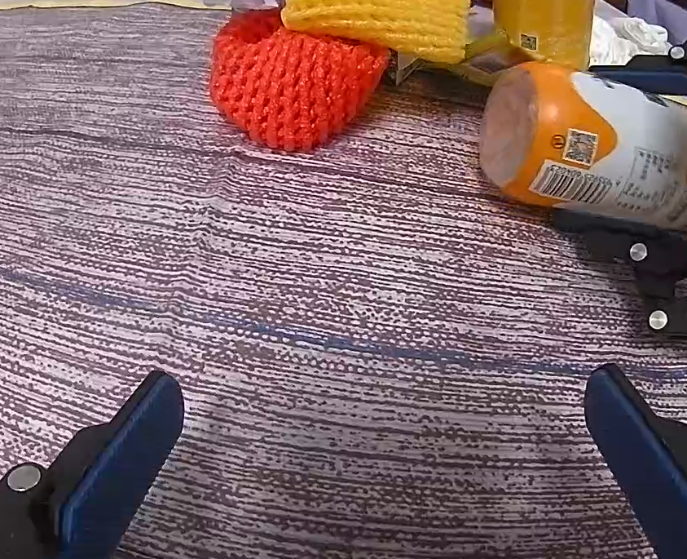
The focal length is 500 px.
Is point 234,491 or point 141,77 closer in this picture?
point 234,491

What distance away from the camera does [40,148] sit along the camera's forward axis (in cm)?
20.9

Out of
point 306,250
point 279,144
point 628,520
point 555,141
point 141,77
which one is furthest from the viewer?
point 141,77

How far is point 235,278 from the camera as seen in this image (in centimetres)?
17.8

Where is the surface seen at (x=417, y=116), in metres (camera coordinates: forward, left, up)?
(0.251, -0.039, 0.085)

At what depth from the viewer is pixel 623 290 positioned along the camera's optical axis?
189 millimetres

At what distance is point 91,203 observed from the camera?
19.3cm

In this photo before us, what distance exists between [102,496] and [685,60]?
0.812ft

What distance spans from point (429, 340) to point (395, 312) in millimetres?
16

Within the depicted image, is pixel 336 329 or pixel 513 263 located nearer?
pixel 336 329

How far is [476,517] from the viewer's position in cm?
13.1

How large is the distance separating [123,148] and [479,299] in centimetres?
17.3

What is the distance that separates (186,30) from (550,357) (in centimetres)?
29.2

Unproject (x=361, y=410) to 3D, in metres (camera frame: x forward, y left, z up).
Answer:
(0.153, -0.005, -0.041)

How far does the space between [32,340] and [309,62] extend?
0.154 metres

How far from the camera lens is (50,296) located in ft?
0.538

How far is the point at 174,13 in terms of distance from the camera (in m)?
0.308

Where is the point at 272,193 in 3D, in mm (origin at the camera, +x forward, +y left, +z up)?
(206, 30, 35)

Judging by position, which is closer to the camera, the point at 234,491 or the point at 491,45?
the point at 234,491

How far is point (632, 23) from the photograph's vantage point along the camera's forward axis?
13.26 inches

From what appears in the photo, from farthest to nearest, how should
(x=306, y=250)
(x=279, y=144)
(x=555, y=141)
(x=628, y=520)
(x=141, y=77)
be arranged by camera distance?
(x=141, y=77) > (x=279, y=144) > (x=306, y=250) > (x=555, y=141) > (x=628, y=520)

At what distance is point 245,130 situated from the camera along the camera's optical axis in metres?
0.214

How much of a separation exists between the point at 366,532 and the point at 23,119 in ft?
0.844
